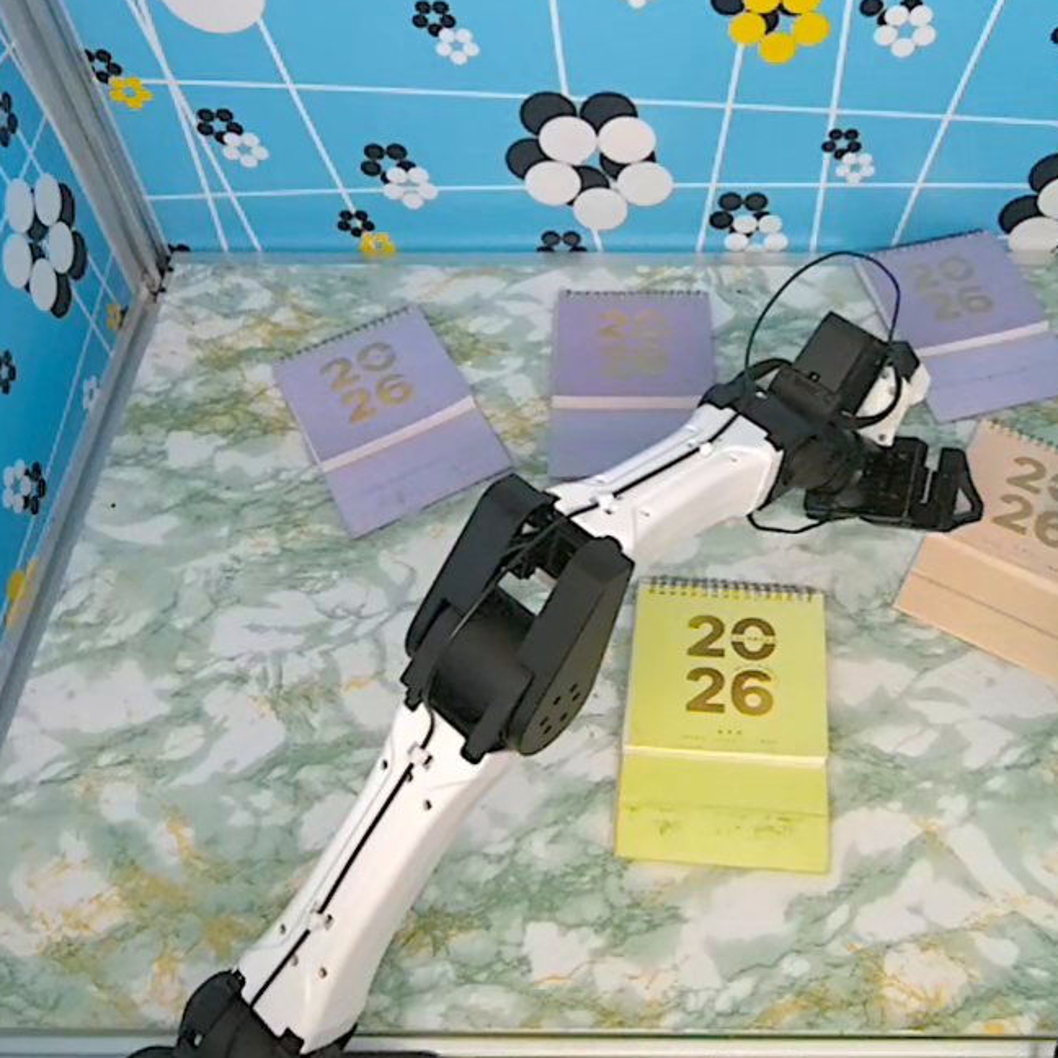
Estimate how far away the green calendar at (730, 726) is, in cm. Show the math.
Physical size ≈ 21.2 cm
Edge pixels: (724, 869), (735, 584)
Size in the image = √((735 - 724)² + (869 - 584)²) = 285 px
Focal length ≈ 1200 px
Distance from the camera = focal length × physical size / size in the image = 1200 × 21.2 / 285 = 89.3 cm
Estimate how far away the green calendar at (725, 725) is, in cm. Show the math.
Physical size ≈ 15.5 cm
Edge pixels: (622, 721), (828, 729)
Size in the image = √((828 - 622)² + (729 - 721)²) = 206 px
Distance from the camera = focal length × physical size / size in the image = 1200 × 15.5 / 206 = 90.3 cm
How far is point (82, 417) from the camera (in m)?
1.157
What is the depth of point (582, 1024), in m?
0.792
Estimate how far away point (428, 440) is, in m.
1.090
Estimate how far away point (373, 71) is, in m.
1.100
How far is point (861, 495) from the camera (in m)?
0.913
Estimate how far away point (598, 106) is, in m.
1.142
